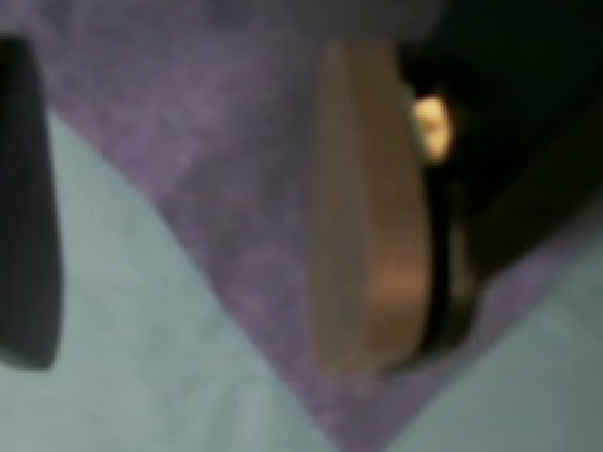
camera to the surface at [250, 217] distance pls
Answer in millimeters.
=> The depth of the surface at [250, 217] is 250 millimeters.
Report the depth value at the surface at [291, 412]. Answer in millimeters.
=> The surface at [291, 412] is at a depth of 261 millimeters.
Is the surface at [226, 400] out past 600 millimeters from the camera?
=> no
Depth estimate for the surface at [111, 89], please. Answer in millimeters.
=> The camera is separated from the surface at [111, 89] by 230 millimeters.
